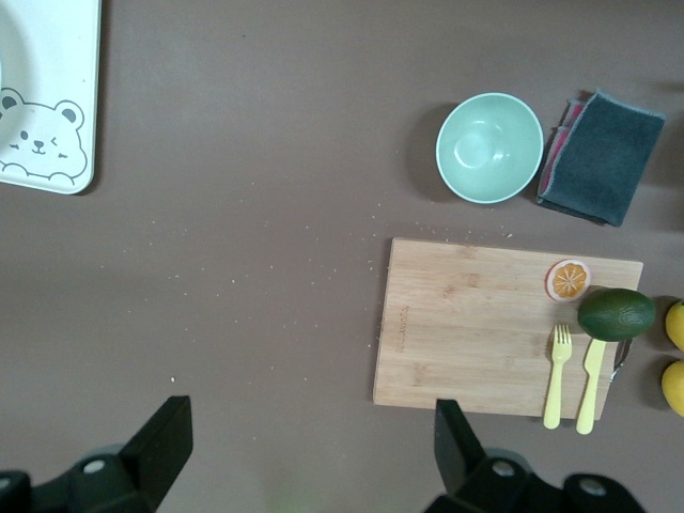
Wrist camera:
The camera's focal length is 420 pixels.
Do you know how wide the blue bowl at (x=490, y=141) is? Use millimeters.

115 mm.

